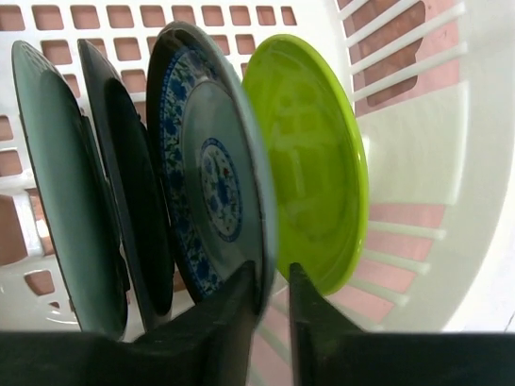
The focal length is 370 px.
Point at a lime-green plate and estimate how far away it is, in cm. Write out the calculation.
Position in the image: (306, 117)
Endpoints: (288, 35), (336, 290)
Size in the image = sqrt((336 - 288)^2 + (290 - 35)^2) = 259 px
True size: about 13.1 cm
Depth = focal length * true size / size in the image = 370 * 13.1 / 259 = 18.7 cm
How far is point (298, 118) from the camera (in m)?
0.211
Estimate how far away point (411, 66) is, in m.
0.246
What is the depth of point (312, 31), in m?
0.308
